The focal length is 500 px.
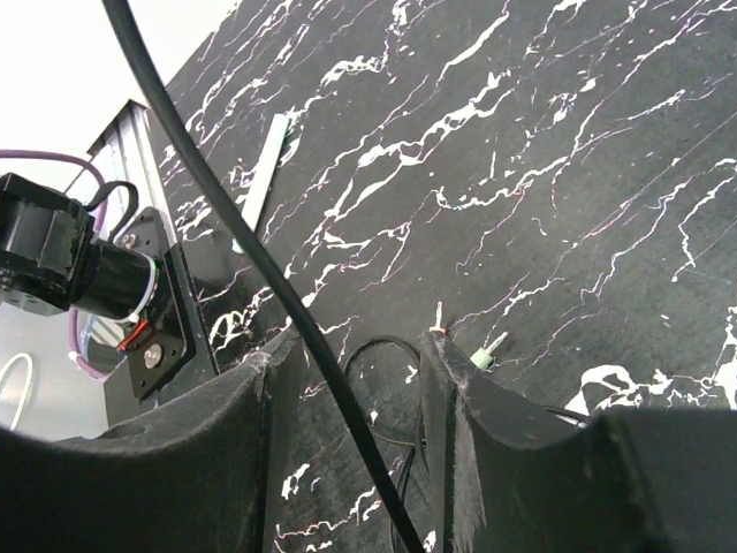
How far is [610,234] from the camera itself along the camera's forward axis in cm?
23.7

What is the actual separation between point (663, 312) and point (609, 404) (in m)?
0.047

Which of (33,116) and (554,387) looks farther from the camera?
(33,116)

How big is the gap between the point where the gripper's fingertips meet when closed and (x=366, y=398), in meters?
0.146

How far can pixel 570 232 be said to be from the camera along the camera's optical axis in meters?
0.250

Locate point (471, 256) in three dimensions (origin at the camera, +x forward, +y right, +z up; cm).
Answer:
(27.8, 5.8, 1.1)

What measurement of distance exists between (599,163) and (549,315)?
0.084 meters

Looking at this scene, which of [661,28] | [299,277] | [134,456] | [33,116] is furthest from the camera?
[33,116]

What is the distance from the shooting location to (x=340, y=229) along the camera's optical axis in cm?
34.6

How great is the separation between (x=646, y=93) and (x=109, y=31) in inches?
22.45

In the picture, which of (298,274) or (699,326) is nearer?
(699,326)

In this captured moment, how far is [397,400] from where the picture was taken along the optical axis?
0.898ft

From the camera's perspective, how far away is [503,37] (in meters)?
0.321

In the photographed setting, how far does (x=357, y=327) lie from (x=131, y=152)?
0.439 meters

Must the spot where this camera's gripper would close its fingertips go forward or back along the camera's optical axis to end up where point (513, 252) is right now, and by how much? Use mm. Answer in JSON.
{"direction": "forward", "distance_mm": 115}

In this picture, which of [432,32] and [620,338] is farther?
[432,32]

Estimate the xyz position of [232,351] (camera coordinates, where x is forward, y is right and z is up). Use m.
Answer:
(0.368, -0.100, -0.055)

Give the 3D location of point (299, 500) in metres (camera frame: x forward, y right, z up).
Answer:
(0.289, -0.040, -0.130)

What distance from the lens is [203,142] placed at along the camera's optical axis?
50.5 centimetres

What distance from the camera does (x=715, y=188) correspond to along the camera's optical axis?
0.217 metres

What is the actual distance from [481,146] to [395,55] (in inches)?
4.98

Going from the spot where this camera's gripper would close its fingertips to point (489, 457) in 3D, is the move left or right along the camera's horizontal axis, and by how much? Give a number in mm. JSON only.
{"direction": "right", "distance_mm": 18}

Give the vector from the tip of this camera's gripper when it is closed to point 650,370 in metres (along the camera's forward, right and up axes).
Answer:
(0.058, 0.123, -0.021)

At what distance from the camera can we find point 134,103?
25.39 inches

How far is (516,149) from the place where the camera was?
28.5 centimetres

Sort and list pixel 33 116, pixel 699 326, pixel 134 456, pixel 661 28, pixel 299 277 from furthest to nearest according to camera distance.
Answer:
pixel 33 116 → pixel 299 277 → pixel 661 28 → pixel 699 326 → pixel 134 456

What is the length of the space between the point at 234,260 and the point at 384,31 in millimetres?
218
